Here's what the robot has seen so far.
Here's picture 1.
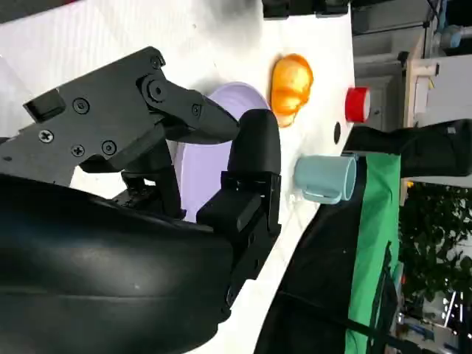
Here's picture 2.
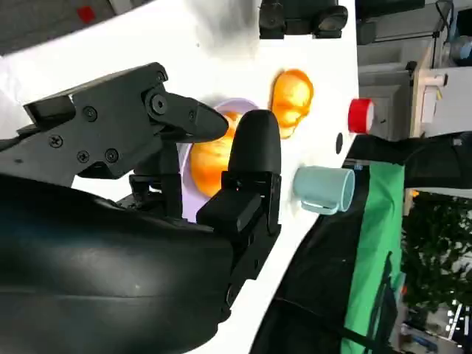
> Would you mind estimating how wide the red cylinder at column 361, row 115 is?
roughly 0.071 metres
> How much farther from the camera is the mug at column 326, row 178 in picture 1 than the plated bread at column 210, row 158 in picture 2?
0.205 metres
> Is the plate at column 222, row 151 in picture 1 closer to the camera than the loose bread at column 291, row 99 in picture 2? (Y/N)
Y
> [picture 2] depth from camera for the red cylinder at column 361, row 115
roughly 0.772 metres
